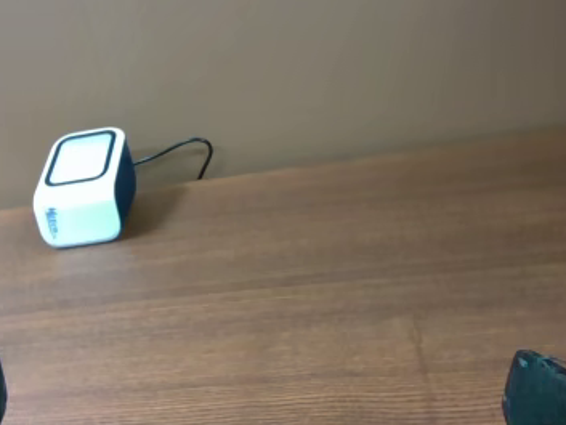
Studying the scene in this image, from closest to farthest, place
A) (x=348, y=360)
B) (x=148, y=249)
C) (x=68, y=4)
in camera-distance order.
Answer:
(x=348, y=360) < (x=148, y=249) < (x=68, y=4)

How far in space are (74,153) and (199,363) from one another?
1.020 feet

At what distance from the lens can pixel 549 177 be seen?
513 millimetres

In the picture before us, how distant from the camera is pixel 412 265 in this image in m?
0.43

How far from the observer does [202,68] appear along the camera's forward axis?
0.59 metres

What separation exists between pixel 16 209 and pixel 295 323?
44.8cm

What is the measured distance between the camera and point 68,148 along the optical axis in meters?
0.57

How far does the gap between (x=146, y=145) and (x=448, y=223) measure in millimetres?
368

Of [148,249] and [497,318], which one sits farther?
[148,249]

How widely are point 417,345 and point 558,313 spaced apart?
0.318 ft

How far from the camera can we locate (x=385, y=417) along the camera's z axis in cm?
30.6

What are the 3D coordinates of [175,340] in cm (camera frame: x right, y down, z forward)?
(-8.0, 9.5, 38.9)

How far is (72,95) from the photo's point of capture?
60.6 cm

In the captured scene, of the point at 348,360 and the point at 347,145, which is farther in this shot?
the point at 347,145

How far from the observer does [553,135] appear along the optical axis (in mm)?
593

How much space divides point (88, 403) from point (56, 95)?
0.40 metres

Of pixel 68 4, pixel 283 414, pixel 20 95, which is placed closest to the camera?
pixel 283 414

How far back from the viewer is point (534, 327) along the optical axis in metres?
0.35

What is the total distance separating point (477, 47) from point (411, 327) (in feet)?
1.17

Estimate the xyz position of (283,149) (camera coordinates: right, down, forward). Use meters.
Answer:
(-0.001, -0.077, 0.636)

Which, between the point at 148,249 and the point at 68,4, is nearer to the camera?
the point at 148,249

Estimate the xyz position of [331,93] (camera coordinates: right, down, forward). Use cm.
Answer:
(5.5, -13.8, 60.1)

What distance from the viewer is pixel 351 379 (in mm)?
334
